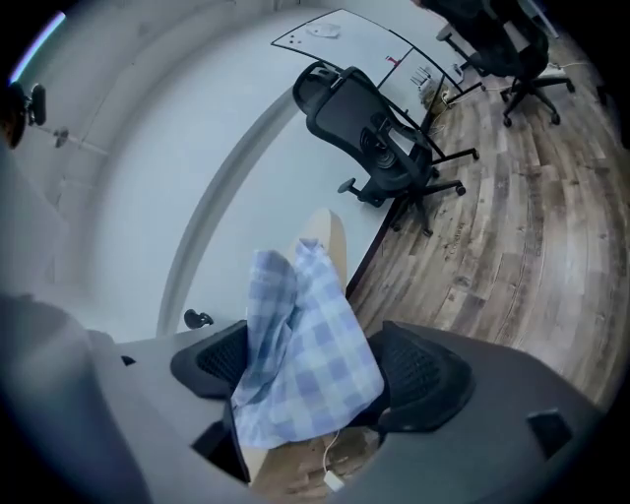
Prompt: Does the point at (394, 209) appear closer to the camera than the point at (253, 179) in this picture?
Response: No.

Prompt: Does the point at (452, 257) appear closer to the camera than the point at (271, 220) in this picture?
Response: Yes.

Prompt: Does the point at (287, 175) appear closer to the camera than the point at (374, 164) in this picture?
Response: No.

